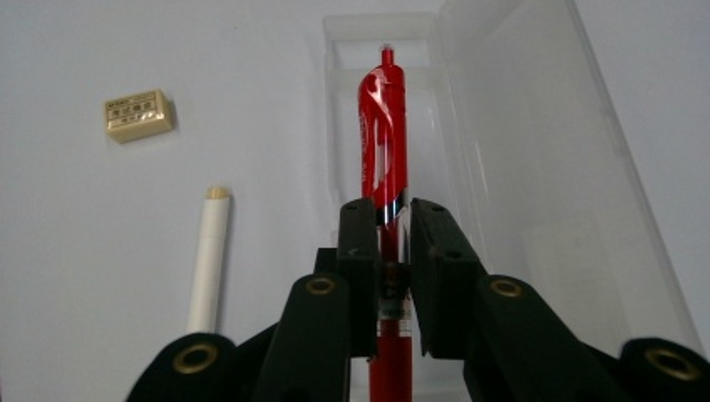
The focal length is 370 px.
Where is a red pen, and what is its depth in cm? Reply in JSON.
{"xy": [380, 96], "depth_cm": 9.4}
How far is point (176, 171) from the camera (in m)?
0.207
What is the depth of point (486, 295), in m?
0.065
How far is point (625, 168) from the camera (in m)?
0.212
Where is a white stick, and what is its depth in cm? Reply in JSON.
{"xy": [215, 210], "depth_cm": 18.8}
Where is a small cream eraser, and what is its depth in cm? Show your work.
Location: (139, 116)
Opposite edges: (132, 96), (141, 135)
Size in the image = √((141 - 132)² + (135 - 96)²) = 40 px
Physical size ≈ 2.3 cm
Depth = focal length × physical size / size in the image = 370 × 2.3 / 40 = 21.3 cm
